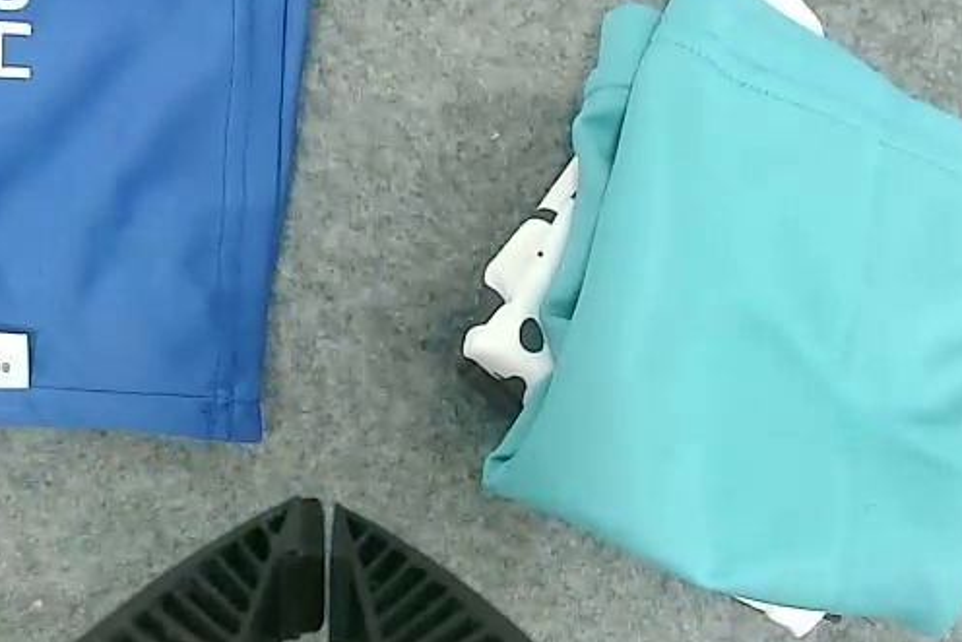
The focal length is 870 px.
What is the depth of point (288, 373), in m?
0.272
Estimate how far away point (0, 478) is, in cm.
24.8
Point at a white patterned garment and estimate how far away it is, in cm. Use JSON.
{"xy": [528, 286], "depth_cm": 25.6}
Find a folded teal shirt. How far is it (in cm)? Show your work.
Position in the image: (751, 305)
Endpoints: (717, 590), (854, 59)
Apparent size = √((854 − 717)² + (590 − 59)²) = 548 px
True size ≈ 16.1 cm
Depth = focal length × true size ÷ apparent size = 870 × 16.1 ÷ 548 = 25.6 cm
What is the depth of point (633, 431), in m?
0.241
